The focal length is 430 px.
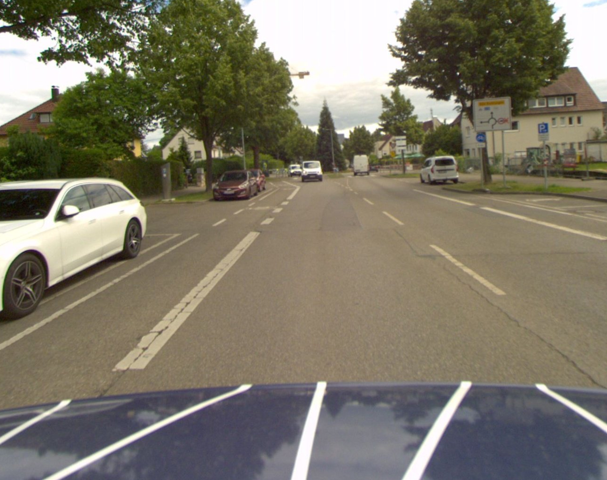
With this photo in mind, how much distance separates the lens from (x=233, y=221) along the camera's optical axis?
539 inches

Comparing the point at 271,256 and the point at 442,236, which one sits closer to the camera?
the point at 271,256

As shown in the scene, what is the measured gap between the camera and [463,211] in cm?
1329

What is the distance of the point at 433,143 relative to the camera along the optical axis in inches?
2423

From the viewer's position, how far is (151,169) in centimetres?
2514

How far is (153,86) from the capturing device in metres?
21.8

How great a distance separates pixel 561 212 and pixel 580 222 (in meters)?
1.93

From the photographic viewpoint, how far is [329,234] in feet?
33.3

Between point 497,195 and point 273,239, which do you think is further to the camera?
point 497,195

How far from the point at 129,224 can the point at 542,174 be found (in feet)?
85.6

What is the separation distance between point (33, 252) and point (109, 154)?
55.1ft

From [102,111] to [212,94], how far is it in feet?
17.7

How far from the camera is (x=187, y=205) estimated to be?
19930 millimetres

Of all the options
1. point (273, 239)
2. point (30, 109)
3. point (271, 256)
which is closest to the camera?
point (271, 256)

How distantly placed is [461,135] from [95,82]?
2051 inches

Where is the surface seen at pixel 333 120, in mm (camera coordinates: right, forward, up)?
(5169, 70163, 20179)

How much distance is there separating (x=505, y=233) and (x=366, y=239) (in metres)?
3.03

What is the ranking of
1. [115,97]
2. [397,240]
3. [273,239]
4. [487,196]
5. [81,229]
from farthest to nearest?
[115,97] > [487,196] > [273,239] > [397,240] > [81,229]

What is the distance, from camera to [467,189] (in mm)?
19564

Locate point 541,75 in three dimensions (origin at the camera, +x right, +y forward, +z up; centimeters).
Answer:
(1120, 1856, 764)

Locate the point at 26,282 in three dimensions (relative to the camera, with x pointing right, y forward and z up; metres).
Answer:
(-3.05, 5.02, -0.43)

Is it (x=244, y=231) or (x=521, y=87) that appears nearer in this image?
(x=244, y=231)

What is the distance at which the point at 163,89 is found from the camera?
73.0 feet
